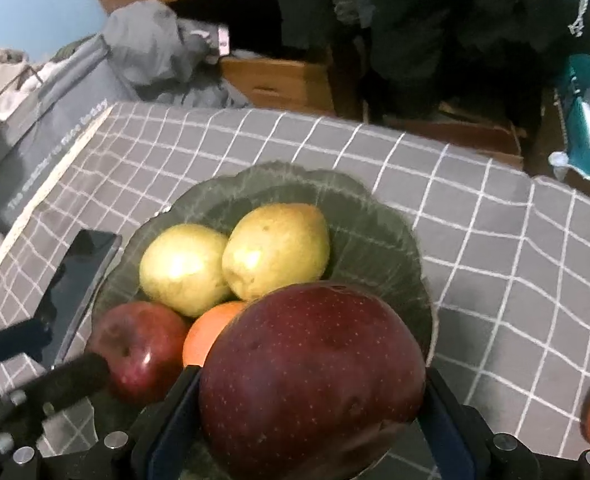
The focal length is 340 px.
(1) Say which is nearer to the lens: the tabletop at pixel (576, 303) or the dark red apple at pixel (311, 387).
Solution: the dark red apple
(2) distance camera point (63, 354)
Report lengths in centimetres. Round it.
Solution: around 26 centimetres
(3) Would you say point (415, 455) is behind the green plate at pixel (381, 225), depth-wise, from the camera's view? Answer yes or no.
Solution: no
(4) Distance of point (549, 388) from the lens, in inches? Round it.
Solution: around 6 inches
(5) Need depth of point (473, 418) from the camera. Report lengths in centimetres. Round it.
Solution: around 7 centimetres
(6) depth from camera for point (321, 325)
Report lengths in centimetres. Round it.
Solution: around 9 centimetres
